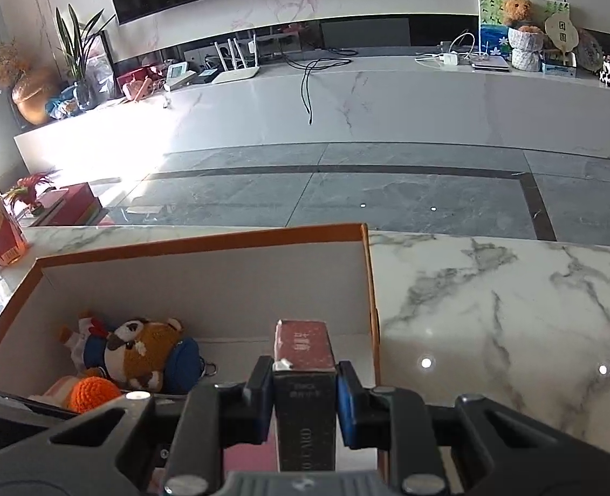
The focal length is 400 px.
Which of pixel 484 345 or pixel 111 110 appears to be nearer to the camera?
pixel 484 345

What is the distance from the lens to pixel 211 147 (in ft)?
5.82

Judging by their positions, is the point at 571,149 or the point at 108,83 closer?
the point at 571,149

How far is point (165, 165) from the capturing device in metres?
1.77

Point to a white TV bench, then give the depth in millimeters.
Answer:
(341, 99), 1482 millimeters

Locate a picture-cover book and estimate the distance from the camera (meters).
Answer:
(304,358), 0.129 meters

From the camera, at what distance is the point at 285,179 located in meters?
1.44

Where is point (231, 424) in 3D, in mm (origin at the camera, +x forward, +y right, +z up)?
(86, -17, -41)

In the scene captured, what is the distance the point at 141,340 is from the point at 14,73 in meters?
2.62

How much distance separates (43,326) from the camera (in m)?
0.29

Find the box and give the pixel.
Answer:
(370, 266)

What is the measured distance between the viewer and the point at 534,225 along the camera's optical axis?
1018mm

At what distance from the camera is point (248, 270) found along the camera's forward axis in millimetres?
288

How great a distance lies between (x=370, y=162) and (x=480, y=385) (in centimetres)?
124.2

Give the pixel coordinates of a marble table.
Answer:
(529,320)

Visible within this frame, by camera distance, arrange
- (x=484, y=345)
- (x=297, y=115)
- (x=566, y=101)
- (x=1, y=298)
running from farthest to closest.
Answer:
(x=297, y=115), (x=566, y=101), (x=1, y=298), (x=484, y=345)

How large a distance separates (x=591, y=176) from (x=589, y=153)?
0.581 ft

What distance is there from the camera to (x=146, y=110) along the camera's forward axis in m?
1.72

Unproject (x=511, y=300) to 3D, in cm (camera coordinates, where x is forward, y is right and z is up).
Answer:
(32.9, 18.7, -4.6)

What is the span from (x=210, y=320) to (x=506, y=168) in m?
1.29

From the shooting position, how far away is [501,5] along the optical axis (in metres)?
1.24
